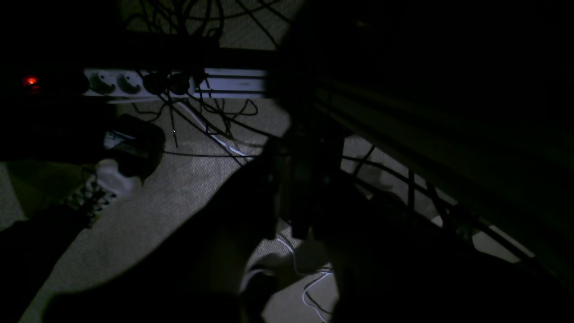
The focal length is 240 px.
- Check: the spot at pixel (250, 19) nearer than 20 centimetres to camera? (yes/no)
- no
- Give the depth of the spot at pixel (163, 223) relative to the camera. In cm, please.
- Estimated at 70.2 centimetres.
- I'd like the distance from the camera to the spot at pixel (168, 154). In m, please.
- 0.622 metres from the camera.
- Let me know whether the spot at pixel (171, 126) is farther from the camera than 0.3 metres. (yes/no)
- yes
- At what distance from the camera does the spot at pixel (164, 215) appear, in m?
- Close to 0.691 metres.
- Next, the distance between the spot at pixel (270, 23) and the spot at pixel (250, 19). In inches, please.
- My estimate is 1.7 inches.
